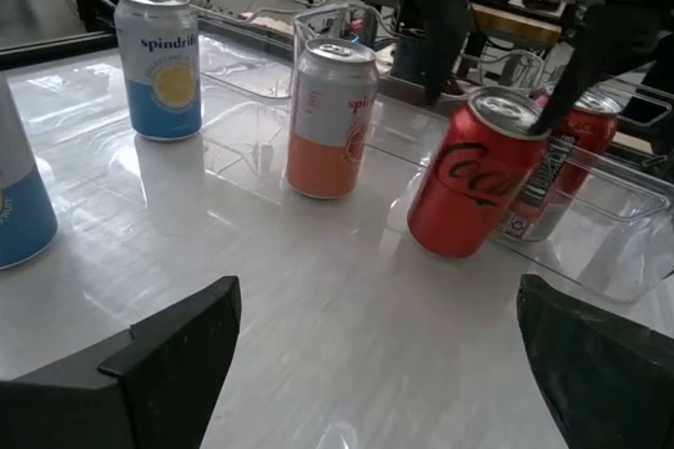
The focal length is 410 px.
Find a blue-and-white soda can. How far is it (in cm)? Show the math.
Location: (156, 23)
Endpoints: (123, 70), (198, 67)
Size in the image = √((198 − 123)² + (70 − 67)²) = 75 px
Physical size ≈ 6.4 cm
Depth = focal length × physical size / size in the image = 410 × 6.4 / 75 = 35.0 cm
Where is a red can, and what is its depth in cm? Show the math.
Location: (586, 130)
Endpoints: (517, 237), (607, 96)
Size in the image = √((607 − 517)² + (237 − 96)²) = 167 px
Physical size ≈ 12.4 cm
Depth = focal length × physical size / size in the image = 410 × 12.4 / 167 = 30.4 cm
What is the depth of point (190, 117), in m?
0.394
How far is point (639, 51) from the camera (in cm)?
21.9
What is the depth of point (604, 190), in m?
0.288
